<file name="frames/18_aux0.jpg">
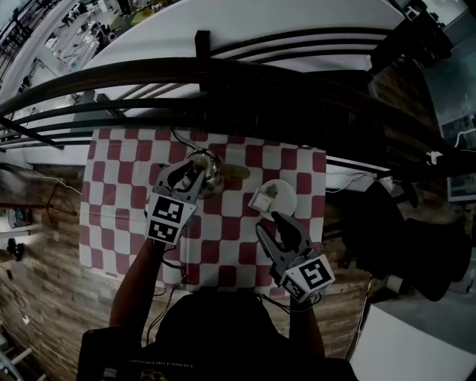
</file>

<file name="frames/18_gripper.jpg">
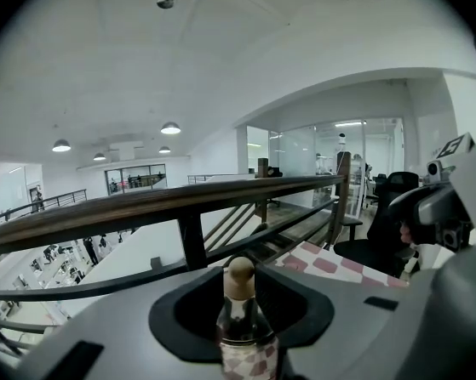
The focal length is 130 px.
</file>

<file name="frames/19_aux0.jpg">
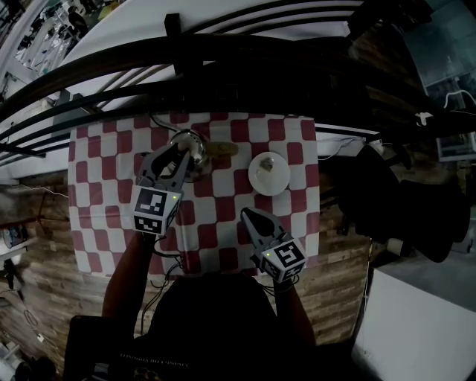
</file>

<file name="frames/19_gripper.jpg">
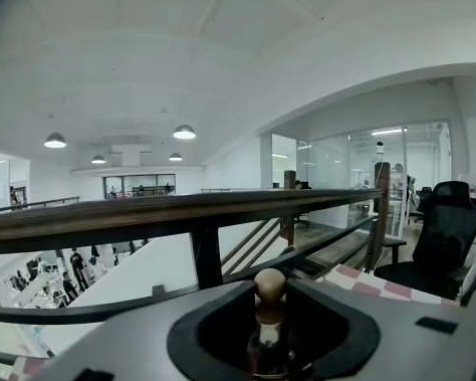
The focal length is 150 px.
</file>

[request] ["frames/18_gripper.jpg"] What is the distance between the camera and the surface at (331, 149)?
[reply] ~9.9 feet
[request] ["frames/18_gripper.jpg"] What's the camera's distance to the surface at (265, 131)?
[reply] ~13.3 feet
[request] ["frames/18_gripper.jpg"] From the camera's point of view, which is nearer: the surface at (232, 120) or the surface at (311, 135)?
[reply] the surface at (232, 120)
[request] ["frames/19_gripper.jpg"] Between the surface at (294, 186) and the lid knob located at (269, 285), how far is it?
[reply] ~8.0 feet
